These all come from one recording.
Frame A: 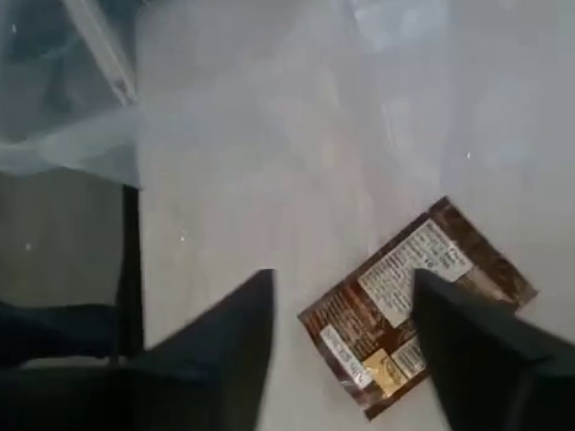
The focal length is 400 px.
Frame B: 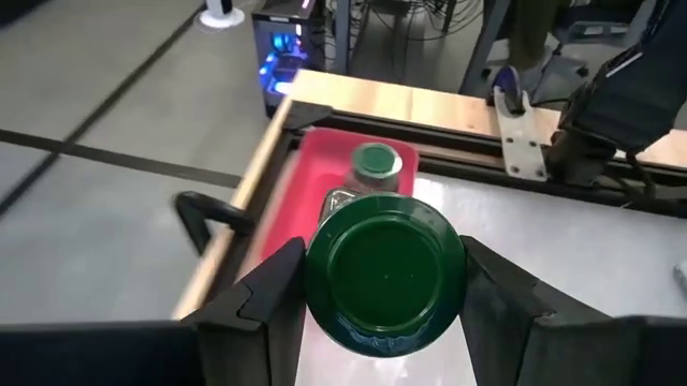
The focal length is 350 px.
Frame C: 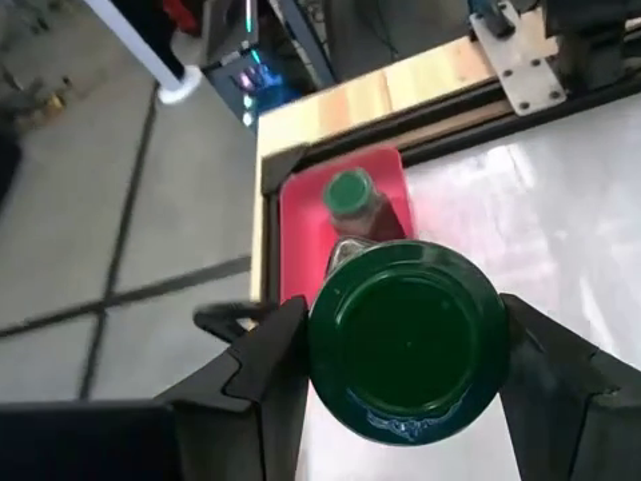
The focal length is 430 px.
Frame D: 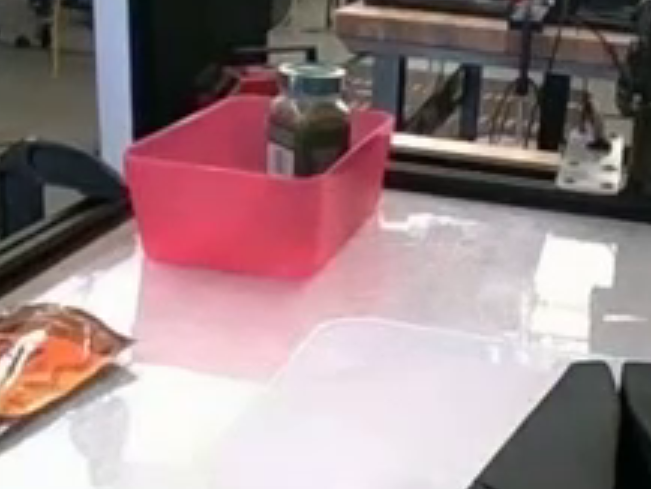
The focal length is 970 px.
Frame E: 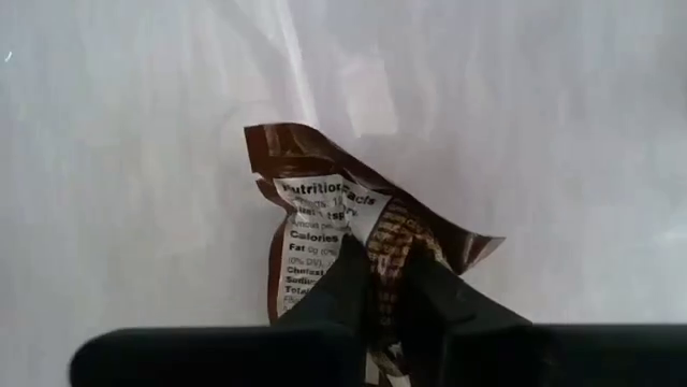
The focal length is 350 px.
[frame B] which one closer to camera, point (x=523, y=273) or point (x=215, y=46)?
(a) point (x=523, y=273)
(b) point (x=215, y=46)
(a) point (x=523, y=273)
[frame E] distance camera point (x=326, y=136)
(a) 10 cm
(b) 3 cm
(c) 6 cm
(a) 10 cm
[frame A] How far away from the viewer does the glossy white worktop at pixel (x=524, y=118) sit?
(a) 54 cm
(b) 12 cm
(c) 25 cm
(c) 25 cm
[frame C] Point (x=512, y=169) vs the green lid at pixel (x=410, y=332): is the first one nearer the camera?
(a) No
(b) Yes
(a) No
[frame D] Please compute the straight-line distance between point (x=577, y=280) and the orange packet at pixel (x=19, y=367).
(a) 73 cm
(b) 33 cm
(b) 33 cm
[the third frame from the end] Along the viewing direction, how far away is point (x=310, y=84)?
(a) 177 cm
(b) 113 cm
(a) 177 cm
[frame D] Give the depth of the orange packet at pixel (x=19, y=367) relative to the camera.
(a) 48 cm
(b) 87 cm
(a) 48 cm
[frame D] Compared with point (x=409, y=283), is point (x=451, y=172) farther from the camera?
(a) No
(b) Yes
(b) Yes
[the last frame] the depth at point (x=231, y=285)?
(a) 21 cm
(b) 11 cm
(b) 11 cm
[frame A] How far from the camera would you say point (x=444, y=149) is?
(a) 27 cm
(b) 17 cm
(a) 27 cm
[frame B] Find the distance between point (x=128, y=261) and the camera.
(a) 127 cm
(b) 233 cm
(a) 127 cm
